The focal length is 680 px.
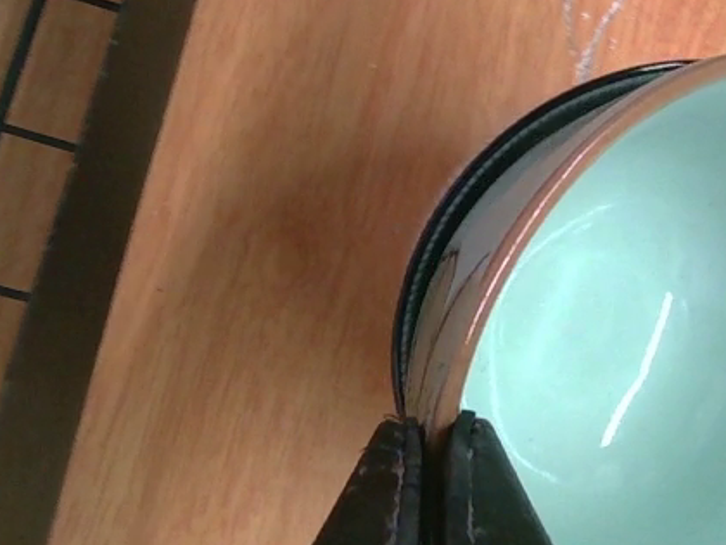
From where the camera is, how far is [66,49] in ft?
0.609

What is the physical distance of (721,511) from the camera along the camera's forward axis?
0.491 feet

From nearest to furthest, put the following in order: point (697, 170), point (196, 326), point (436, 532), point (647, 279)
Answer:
point (436, 532), point (697, 170), point (647, 279), point (196, 326)

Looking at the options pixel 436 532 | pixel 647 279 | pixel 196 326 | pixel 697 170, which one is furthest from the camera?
pixel 196 326

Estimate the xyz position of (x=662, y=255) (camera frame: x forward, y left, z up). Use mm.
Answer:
(151, -70, 4)

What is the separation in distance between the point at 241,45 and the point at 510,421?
0.124 meters

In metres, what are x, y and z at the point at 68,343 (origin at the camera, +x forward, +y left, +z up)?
(0.140, 0.057, -0.014)

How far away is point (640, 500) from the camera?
15.5cm

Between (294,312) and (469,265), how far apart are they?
0.329 feet

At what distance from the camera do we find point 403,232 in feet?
0.638

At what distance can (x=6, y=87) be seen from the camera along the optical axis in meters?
0.169

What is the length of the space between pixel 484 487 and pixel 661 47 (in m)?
0.180

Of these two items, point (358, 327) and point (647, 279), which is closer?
point (647, 279)

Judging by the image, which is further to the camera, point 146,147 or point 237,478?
point 237,478

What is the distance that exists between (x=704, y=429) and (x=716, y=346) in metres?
0.020

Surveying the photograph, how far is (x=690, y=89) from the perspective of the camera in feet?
0.304

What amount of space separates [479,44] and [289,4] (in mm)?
57

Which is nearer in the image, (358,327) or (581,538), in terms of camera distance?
(581,538)

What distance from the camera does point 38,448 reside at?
0.140 meters

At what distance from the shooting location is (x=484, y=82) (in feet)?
0.647

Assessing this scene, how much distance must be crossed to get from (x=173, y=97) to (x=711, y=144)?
0.138 metres

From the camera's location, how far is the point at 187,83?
19.0 cm

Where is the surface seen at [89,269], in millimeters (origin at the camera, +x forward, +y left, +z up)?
(140, 54, 1)
